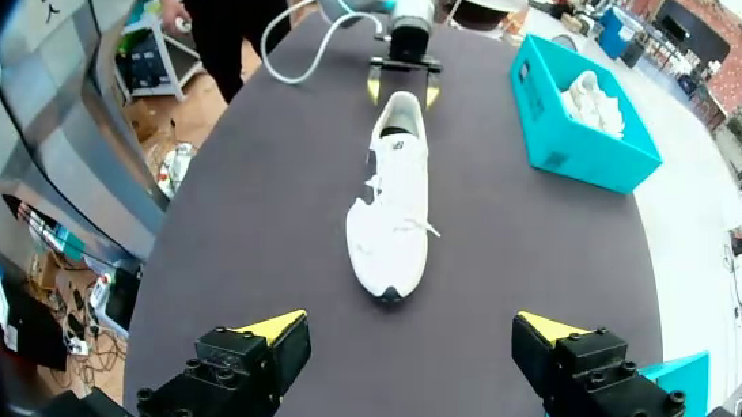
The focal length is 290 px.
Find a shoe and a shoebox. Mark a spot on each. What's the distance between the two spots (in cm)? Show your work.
Shoe: at (387, 226), depth ~ 33.9 cm
Shoebox: at (566, 147), depth ~ 47.1 cm
Difference across the image ~ 34.4 cm
Depth difference = 47.1 - 33.9 = 13.2 cm
Distance = sqrt(difference across the image**2 + depth difference**2) = sqrt(34.4**2 + 13.2**2) = 36.8 cm
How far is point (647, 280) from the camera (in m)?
0.453
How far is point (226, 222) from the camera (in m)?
0.373
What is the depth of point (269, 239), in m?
0.374
